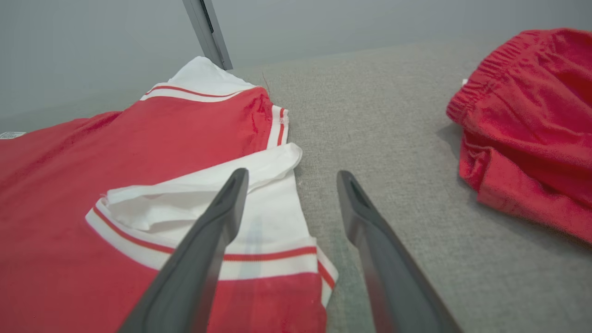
Along the camera's viewing axis, point (507, 71) is 131 mm out.
Comparing point (375, 261) and point (391, 61), the more distant object is point (391, 61).
Along the camera's viewing axis, point (323, 277) is 115 mm out.
Checking point (533, 270) against point (242, 87), the one with less depth is point (533, 270).
Seen from the camera, point (381, 52) lies at a depth of 325 mm.
As the crow flies, point (381, 52) to point (375, 261) is 336 mm.
